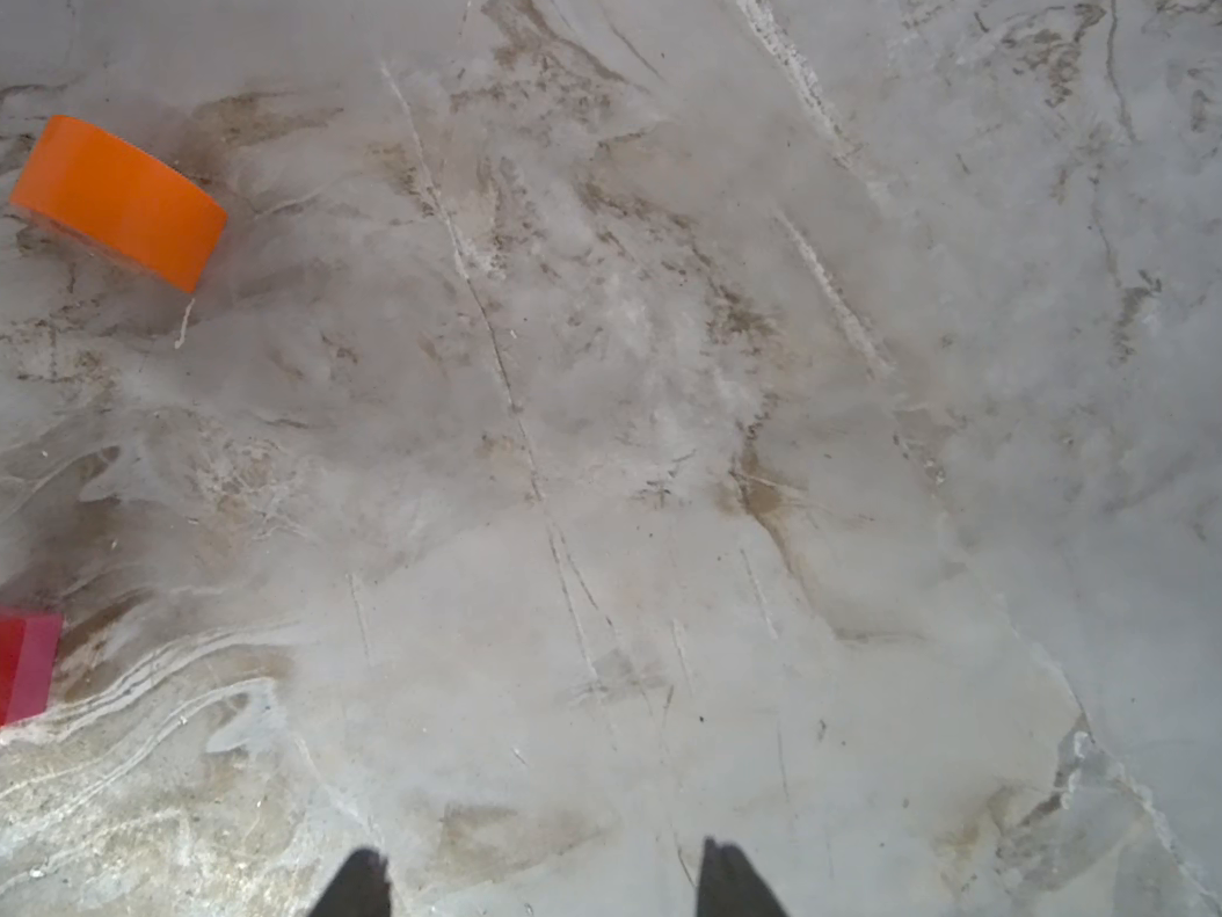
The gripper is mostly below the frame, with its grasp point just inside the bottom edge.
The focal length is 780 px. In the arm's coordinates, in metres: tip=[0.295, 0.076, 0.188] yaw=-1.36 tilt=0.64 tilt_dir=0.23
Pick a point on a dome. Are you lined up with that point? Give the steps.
Dome: pixel (117, 198)
Where the gripper would land if lowered straight down: (561, 699)
Gap right in the image ≈ -0.147 m
Gap up in the image ≈ 0.151 m
Image right, in the arm's axes = (cos(yaw), sin(yaw)) = (cos(-1.36), sin(-1.36)) = (0.209, -0.978)
Image up, in the arm's axes = (-sin(yaw), cos(yaw)) = (0.978, 0.209)
Move = gap right × image right + gap up × image up = -0.147 × (0.209, -0.978) + 0.151 × (0.978, 0.209) = (0.117, 0.175) m
New position = tip + move = (0.295, 0.076) + (0.117, 0.175) = (0.412, 0.251) m
Length of the move = √(0.117² + 0.175²) = 0.211 m
Lined up (within 0.02 m)? 0.211 ≥ 0.02, so no
